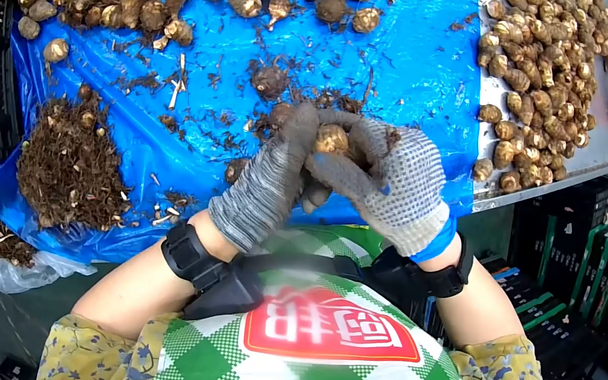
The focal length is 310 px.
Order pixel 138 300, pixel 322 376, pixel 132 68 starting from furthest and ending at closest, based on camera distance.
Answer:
pixel 132 68
pixel 138 300
pixel 322 376

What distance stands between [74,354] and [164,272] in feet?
0.365

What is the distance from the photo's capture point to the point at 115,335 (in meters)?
0.210

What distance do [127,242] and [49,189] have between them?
15.4cm

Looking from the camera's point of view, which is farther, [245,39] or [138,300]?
[245,39]

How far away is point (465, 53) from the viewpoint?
1.463 feet

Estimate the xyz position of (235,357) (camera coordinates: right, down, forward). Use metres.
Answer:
(-0.043, 0.108, 0.172)

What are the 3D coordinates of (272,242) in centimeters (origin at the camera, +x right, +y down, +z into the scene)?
(-3.5, 6.0, 34.1)

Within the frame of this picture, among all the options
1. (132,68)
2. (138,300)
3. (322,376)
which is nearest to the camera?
(322,376)

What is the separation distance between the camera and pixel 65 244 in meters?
0.399

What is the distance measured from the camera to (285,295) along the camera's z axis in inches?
9.38

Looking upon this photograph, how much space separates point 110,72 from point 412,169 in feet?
1.460

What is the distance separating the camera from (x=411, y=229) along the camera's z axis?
23.2 centimetres

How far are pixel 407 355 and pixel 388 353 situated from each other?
0.048 feet

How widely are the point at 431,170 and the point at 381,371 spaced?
15.7 cm

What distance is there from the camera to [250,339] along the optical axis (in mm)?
185

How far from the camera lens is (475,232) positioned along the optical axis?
1.507 meters

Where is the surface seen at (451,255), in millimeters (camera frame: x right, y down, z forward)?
(130, 58, 243)

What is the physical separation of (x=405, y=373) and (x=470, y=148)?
1.385ft

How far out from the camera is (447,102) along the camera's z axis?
0.461m

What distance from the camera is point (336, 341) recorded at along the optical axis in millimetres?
192

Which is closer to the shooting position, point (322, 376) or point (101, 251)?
point (322, 376)
